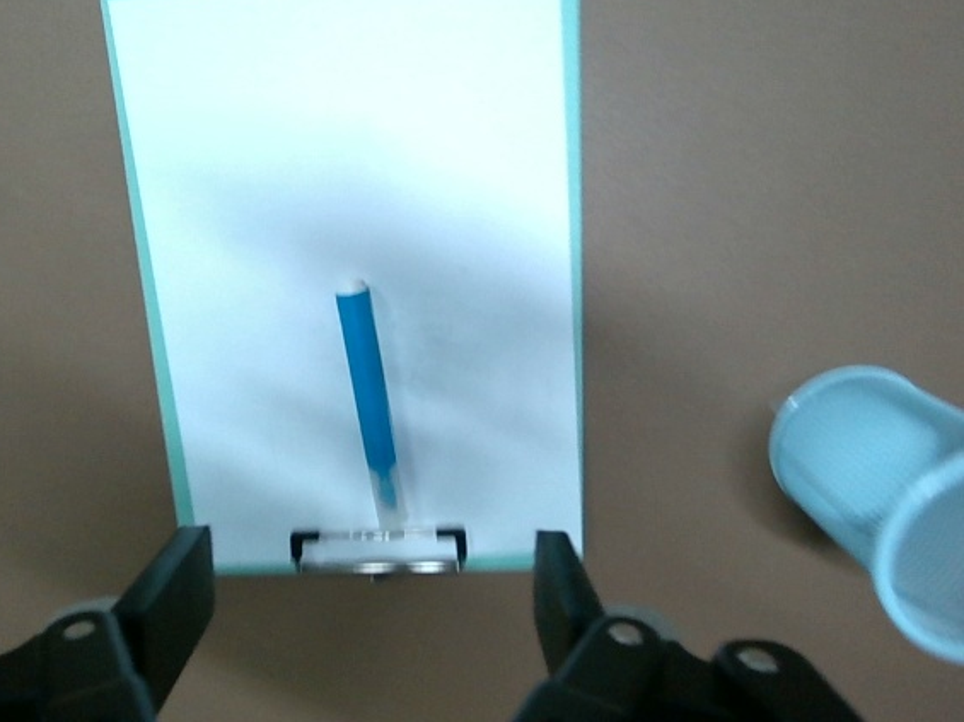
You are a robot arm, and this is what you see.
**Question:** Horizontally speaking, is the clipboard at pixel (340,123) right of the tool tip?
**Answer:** no

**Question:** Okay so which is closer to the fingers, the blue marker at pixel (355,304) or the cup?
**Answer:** the blue marker

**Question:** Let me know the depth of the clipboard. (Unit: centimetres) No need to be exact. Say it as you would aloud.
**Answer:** thirty-two centimetres

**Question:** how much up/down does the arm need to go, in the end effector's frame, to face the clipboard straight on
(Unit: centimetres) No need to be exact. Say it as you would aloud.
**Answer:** thirteen centimetres up

